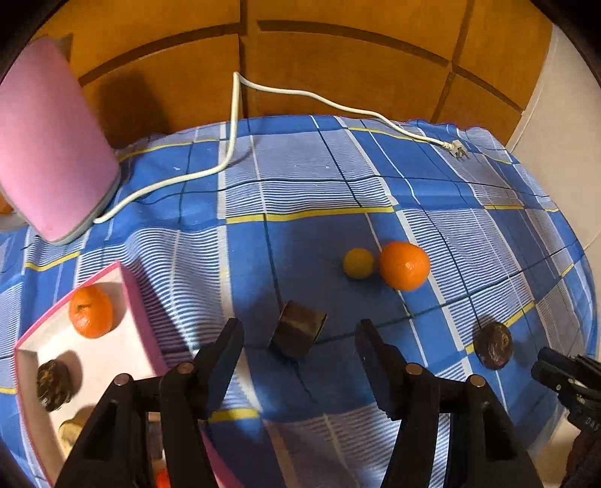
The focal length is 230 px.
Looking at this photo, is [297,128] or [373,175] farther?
[297,128]

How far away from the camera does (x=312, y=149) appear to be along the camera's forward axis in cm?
26.0

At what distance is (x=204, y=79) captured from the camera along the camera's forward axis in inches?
9.34

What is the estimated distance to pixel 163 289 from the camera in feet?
0.456

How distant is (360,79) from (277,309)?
0.380m

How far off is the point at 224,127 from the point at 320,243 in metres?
0.235

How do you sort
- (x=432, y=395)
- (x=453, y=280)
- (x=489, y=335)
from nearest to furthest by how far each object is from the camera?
(x=432, y=395) → (x=489, y=335) → (x=453, y=280)

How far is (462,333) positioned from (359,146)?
25.0cm

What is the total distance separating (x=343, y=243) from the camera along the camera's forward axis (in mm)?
192

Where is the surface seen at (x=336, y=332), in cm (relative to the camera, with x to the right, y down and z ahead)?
(2.6, 4.8, 15.2)

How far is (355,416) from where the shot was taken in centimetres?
11.5

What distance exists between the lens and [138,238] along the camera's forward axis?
0.524ft

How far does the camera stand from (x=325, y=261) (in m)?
0.181

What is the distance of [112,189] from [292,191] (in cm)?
21.2

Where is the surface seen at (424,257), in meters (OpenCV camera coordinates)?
(0.092, -0.003, 0.152)

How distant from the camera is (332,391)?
0.128 m

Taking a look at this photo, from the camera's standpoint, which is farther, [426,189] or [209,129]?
[209,129]

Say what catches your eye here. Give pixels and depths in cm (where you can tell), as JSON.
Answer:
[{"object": "blue cloth", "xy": [300, 180], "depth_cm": 22.7}, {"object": "pink-rimmed tray", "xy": [140, 323], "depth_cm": 11.7}, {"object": "small yellow fruit", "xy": [358, 264], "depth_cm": 16.3}, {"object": "dark fruit", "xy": [52, 384]}]
